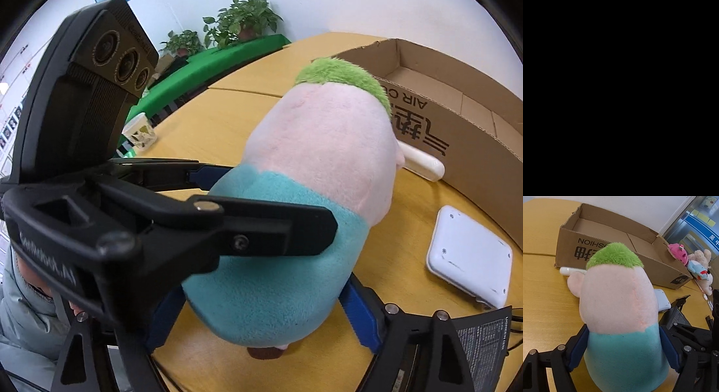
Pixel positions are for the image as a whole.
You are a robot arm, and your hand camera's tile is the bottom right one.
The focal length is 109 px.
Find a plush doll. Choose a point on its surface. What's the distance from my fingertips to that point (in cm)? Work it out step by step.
Where the fingertips would meet: pixel (624, 324), depth ≈ 13.1 cm
Plush doll: pixel (620, 315), depth ≈ 9.3 cm
Forward = object depth − fingertip depth = 9.3 − 13.1 = -3.8 cm
Right of the fingertips ≈ -0.3 cm
Down from the fingertips ≈ -1.8 cm
Distance = √(forward² + right² + down²) = √((-3.8)² + (-0.3)² + (-1.8)²) = 4.2 cm
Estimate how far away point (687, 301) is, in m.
0.414
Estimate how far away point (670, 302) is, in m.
0.337
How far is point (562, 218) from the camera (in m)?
0.310
